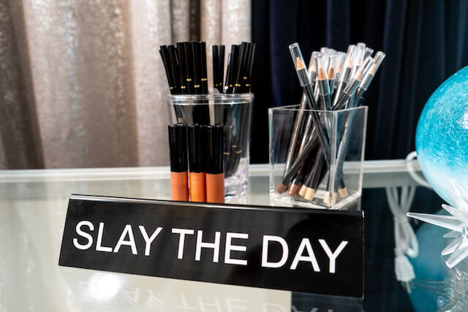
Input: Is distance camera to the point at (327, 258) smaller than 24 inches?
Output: yep
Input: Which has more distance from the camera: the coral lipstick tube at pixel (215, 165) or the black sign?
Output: the coral lipstick tube
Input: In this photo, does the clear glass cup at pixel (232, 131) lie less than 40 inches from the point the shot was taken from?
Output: yep
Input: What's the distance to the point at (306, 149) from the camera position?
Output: ~17.1 inches
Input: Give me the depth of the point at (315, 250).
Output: ~12.5 inches
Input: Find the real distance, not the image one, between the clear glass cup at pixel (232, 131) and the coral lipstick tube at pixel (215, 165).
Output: ~2.2 inches
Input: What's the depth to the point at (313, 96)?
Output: ~16.4 inches
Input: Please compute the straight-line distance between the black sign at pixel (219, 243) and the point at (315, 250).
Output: ~2.6 inches
